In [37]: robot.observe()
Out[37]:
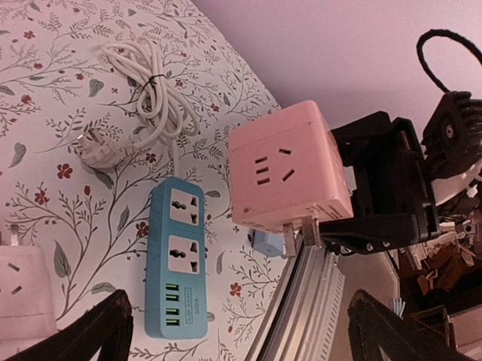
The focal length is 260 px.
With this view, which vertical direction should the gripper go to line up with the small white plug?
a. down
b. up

b. up

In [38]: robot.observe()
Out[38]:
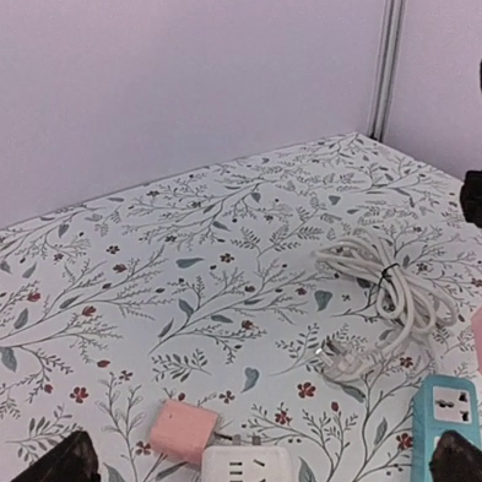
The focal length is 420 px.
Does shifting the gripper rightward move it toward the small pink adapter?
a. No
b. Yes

a. No

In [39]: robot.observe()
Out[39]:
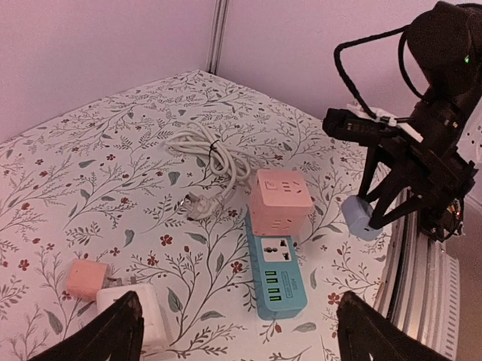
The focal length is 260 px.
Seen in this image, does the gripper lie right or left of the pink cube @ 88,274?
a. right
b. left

a. right

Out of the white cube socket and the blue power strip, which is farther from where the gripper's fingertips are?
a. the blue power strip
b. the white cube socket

a. the blue power strip

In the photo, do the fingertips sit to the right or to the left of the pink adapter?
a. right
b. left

b. left

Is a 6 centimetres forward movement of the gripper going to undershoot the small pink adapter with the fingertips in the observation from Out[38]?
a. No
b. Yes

b. Yes

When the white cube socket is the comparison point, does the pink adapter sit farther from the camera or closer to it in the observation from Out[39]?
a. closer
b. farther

b. farther

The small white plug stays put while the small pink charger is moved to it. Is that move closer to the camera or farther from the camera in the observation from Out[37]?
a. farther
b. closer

a. farther

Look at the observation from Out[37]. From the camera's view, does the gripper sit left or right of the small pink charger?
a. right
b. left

b. left

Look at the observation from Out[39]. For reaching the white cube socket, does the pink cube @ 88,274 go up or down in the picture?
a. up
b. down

b. down

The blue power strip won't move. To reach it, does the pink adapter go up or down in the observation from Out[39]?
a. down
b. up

a. down

